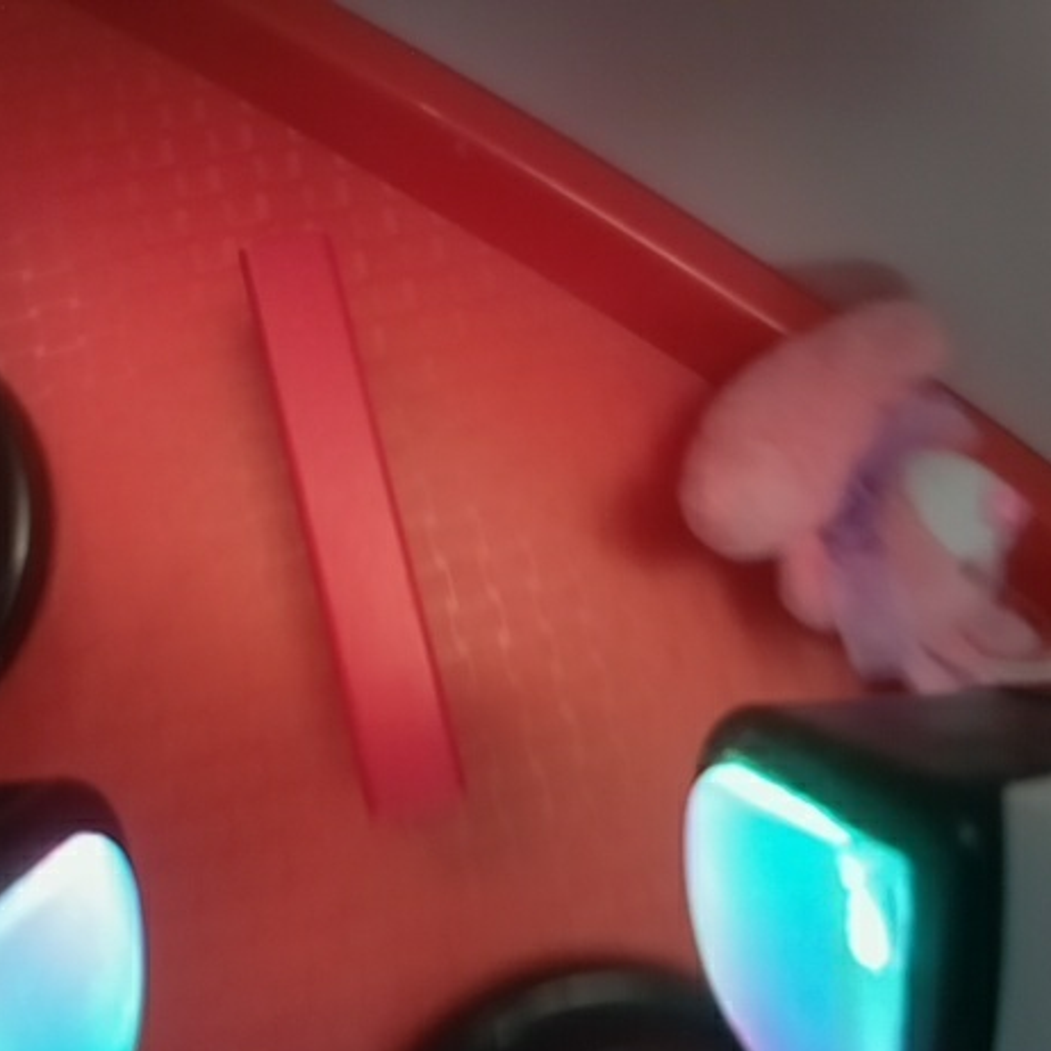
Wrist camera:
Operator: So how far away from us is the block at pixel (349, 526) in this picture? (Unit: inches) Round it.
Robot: 4
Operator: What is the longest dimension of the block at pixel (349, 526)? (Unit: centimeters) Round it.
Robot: 9
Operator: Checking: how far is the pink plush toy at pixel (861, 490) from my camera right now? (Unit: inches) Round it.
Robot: 5
